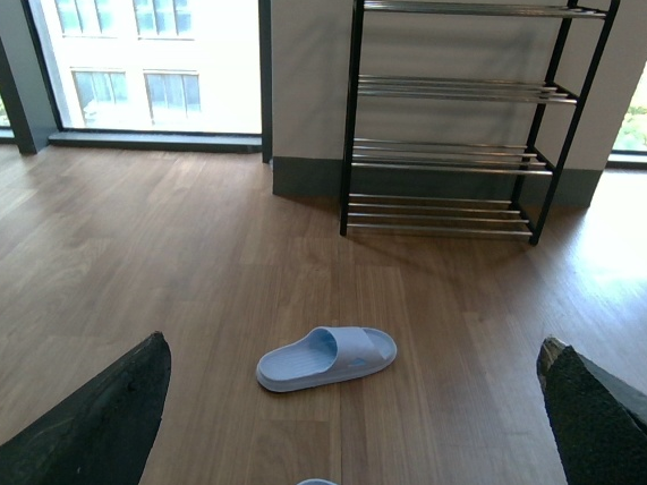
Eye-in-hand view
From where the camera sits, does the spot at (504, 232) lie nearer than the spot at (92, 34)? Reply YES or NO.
YES

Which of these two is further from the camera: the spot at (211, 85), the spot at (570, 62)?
The spot at (211, 85)

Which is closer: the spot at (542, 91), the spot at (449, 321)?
The spot at (449, 321)

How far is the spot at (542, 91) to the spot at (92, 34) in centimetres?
157.9 centimetres

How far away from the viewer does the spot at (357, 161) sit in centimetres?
124.4 centimetres

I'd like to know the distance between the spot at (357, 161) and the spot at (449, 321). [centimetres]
55.0 centimetres

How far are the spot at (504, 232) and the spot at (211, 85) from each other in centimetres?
124.4 centimetres

